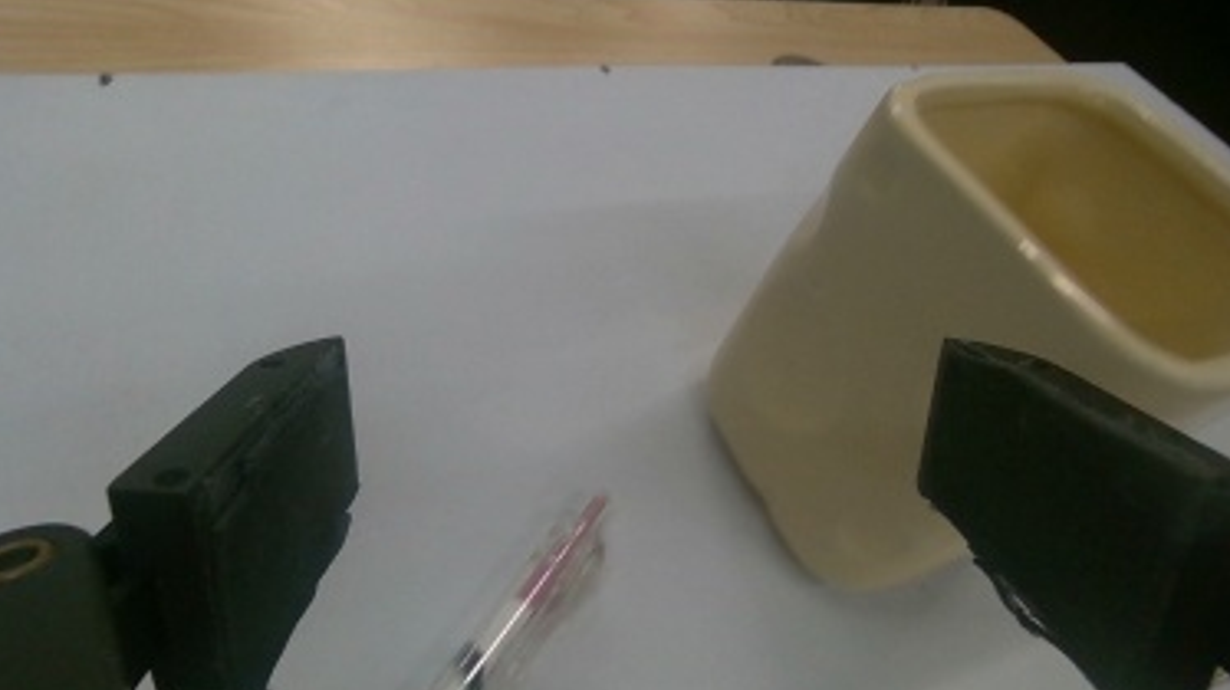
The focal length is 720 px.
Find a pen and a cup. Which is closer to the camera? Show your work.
Pen: pixel (471, 685), depth ≈ 16.3 cm
Cup: pixel (1086, 257), depth ≈ 18.4 cm
Comparison: 16.3 < 18.4
Closer to the camera: pen
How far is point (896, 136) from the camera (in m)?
0.140
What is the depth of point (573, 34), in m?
0.379
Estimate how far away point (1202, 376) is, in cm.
11.2
